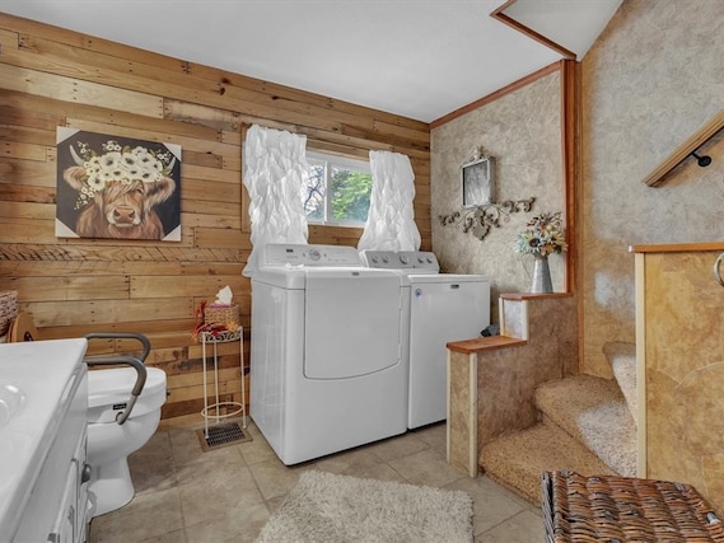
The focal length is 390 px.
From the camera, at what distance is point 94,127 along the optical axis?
7.70 ft

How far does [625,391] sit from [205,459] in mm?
2140

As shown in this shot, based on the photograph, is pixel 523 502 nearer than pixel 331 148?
Yes

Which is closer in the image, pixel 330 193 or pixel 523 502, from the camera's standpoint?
pixel 523 502

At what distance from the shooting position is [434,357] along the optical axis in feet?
8.10

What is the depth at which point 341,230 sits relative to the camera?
3144 millimetres

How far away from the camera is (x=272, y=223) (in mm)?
2761

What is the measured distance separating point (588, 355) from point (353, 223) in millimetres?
1947

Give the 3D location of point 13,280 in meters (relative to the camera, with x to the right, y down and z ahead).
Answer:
(-1.87, 0.05, 2.17)

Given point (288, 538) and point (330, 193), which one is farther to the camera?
point (330, 193)

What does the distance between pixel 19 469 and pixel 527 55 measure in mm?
2925

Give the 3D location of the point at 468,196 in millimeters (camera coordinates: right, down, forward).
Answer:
(864, -603, 3087)

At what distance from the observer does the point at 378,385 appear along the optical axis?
2.26m

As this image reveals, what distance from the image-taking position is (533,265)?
8.48 feet

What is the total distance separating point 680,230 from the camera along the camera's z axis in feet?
6.30

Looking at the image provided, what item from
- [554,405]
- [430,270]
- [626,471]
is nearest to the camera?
[626,471]

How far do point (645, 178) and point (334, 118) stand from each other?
2152 mm

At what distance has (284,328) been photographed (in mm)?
2033

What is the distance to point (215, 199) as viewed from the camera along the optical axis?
266 centimetres

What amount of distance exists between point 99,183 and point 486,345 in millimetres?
2398

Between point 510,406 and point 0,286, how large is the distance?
2.80 metres

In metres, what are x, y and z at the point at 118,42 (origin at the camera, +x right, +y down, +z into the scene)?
(-1.46, -1.38, 2.40)

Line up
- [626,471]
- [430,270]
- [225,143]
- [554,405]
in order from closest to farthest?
1. [626,471]
2. [554,405]
3. [225,143]
4. [430,270]
